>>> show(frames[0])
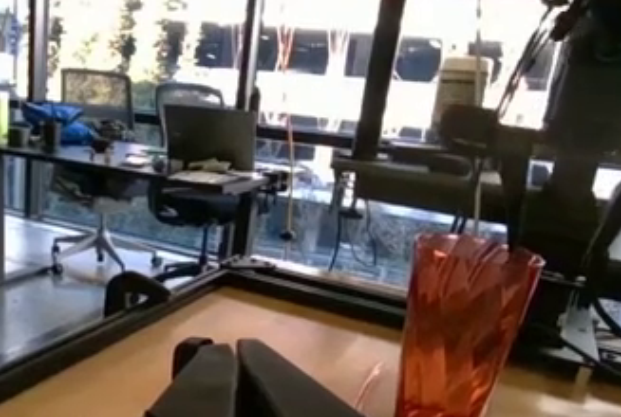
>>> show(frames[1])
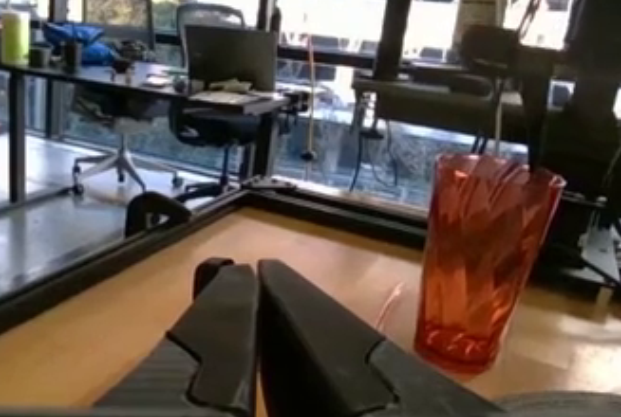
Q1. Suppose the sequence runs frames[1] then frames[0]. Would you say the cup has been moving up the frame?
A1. no

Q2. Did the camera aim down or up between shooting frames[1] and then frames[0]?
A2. up

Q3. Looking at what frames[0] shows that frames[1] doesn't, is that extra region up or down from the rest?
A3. up

